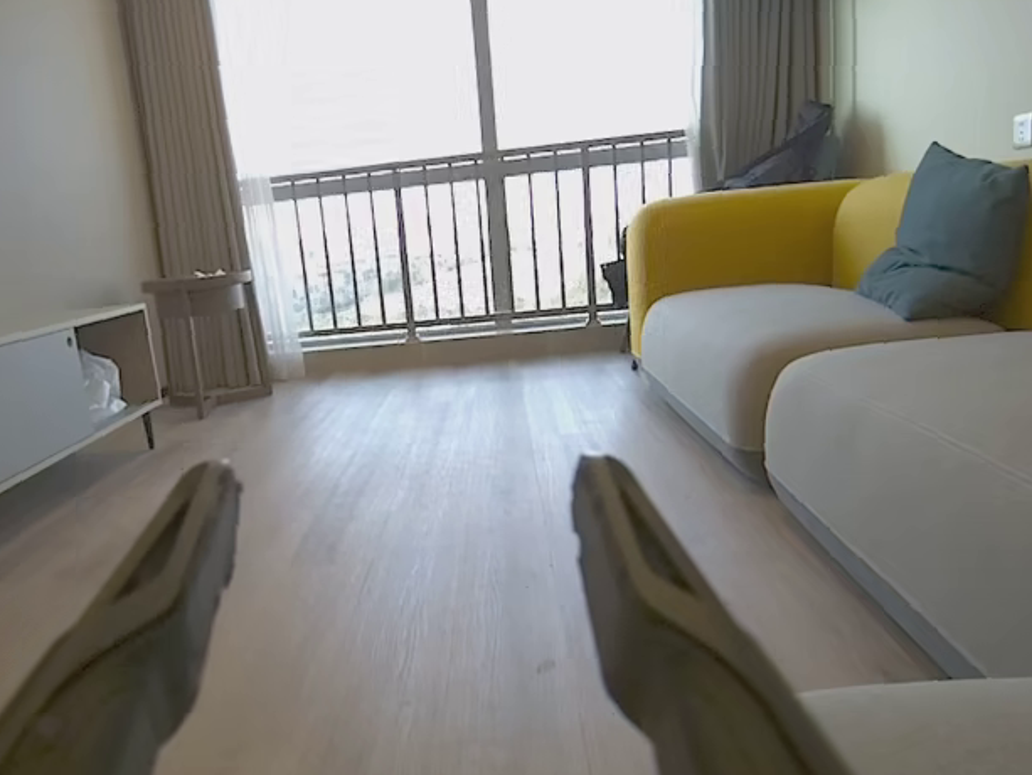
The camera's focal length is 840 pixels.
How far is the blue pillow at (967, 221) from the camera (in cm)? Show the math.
Actual span ~ 32.4 cm
Edges: (915, 321), (997, 164)
Apparent span = sqrt((997 - 915)**2 + (321 - 164)**2) = 177 px
Depth = focal length * actual span / apparent span = 840 * 32.4 / 177 = 153.8 cm
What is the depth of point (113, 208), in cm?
317.9
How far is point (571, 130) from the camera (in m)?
3.485
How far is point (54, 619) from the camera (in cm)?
150.9
